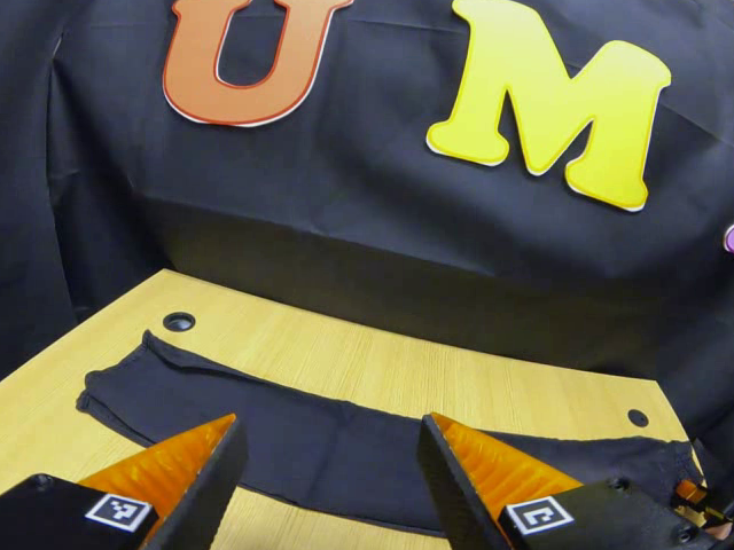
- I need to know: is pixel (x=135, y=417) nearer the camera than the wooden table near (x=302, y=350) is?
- yes
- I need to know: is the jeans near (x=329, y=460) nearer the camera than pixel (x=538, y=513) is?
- no
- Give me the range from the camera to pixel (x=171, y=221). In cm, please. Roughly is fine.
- I'd say 60 centimeters.
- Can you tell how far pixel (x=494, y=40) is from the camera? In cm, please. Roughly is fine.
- Roughly 41 centimeters.
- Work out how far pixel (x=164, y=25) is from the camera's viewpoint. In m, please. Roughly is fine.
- It's about 0.45 meters away.
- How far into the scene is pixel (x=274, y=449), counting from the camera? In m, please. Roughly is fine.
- It's 0.38 meters away.
